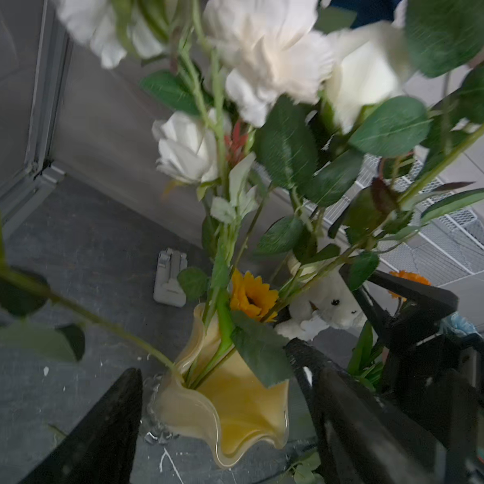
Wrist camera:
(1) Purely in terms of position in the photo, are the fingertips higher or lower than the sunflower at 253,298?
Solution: lower
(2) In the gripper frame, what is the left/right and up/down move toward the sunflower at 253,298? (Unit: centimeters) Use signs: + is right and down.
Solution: [+2.8, +10.4]
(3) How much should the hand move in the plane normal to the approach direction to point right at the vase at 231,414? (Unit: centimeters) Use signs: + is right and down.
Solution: [+0.5, +22.1]
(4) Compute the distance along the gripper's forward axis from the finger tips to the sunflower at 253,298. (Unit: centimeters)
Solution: 16.8
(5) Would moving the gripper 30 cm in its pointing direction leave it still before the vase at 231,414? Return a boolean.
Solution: false
